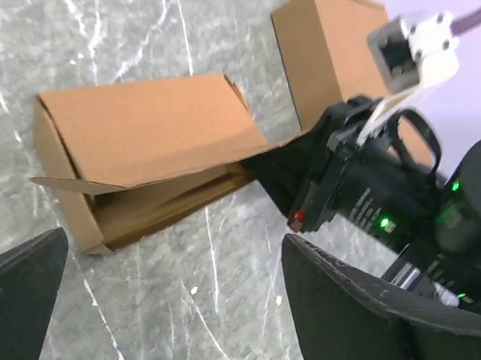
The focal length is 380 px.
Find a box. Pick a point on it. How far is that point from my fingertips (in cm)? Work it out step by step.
Where the fingertips would meet: at (172, 239), depth ≈ 14.9 cm
Box: at (136, 154), depth ≈ 26.0 cm
Ahead = object depth − fingertip depth = 26.0 − 14.9 = 11.1 cm
Right of the fingertips ≈ -2.9 cm
Down from the fingertips ≈ -4.5 cm
Distance = √(ahead² + right² + down²) = √(11.1² + (-2.9)² + (-4.5)²) = 12.3 cm
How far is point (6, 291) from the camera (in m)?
0.100
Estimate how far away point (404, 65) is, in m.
0.217
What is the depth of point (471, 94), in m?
0.586
